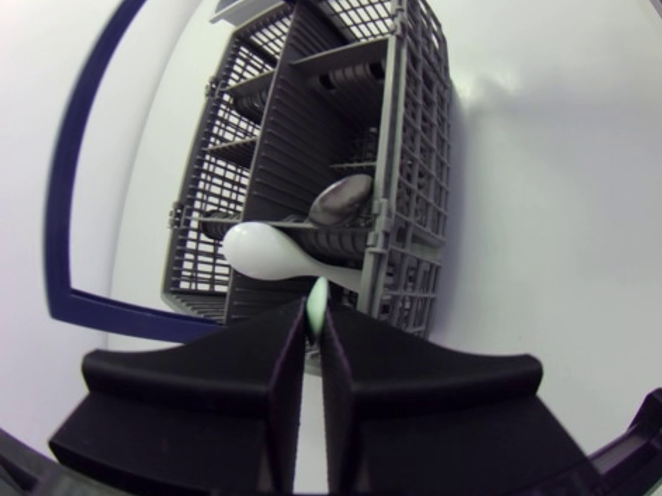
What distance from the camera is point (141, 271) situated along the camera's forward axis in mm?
466

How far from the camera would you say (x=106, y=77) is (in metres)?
0.498

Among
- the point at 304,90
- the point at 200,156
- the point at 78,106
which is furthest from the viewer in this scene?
the point at 200,156

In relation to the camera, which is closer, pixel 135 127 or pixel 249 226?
pixel 249 226

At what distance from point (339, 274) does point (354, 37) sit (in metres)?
0.178

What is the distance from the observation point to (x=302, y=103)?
7.15 inches

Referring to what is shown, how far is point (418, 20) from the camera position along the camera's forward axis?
0.141 metres

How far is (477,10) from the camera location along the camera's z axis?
21.3cm

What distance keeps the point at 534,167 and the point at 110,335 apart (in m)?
0.725

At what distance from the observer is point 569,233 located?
16.5cm

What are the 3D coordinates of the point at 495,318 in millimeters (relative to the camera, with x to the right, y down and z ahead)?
(108, 48, 187)

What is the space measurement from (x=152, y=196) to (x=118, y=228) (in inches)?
6.91

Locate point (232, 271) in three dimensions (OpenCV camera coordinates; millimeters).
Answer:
(-49, 12, 153)

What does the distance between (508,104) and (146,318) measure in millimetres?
262

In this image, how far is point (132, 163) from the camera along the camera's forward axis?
0.589 m

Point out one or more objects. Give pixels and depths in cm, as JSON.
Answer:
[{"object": "grey plastic blue-handled cutlery basket", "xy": [297, 151], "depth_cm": 18.2}]

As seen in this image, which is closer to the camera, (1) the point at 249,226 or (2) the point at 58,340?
(1) the point at 249,226

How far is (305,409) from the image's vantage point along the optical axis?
0.831 ft
